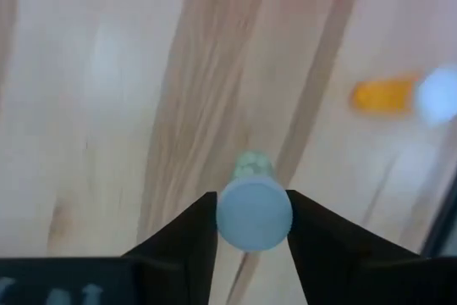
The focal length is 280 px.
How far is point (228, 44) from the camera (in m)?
0.169
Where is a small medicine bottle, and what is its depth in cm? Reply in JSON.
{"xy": [254, 212], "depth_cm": 8.8}
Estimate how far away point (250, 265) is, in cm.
19.9
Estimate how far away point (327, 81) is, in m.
0.181
